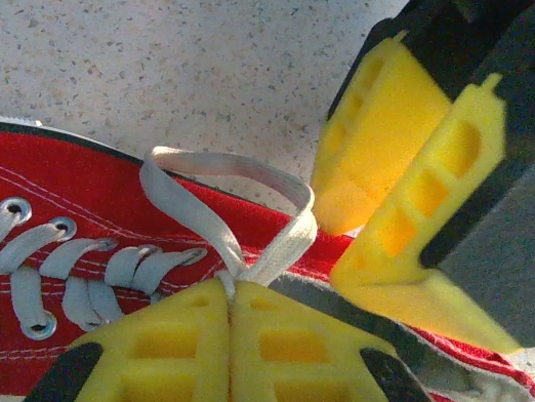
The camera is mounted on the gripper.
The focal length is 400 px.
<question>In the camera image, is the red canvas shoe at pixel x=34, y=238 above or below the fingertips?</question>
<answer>above</answer>
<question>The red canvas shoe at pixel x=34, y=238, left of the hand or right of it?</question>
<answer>left</answer>
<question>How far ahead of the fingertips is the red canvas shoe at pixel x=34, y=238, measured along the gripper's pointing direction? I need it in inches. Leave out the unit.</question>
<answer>1.0</answer>
